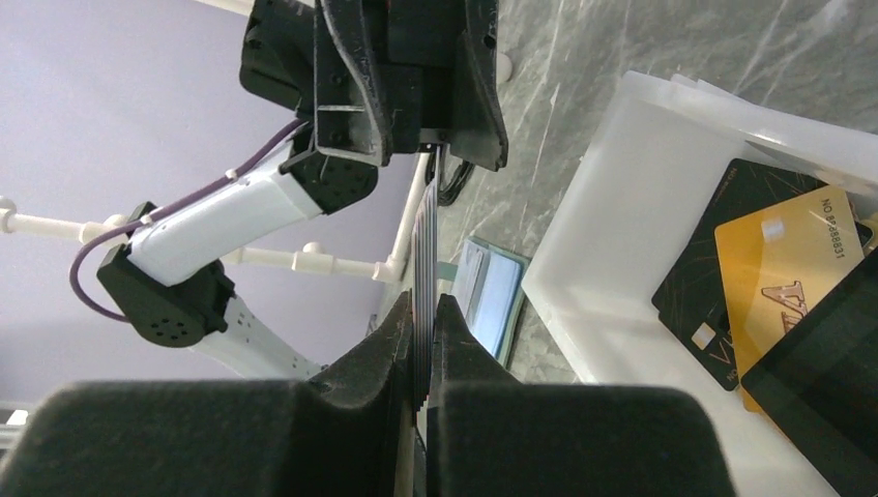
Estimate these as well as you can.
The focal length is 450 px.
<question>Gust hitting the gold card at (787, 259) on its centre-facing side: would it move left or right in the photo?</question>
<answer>right</answer>
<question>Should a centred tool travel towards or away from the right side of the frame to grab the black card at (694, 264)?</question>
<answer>towards</answer>
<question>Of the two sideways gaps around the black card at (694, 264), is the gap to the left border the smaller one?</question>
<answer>no</answer>
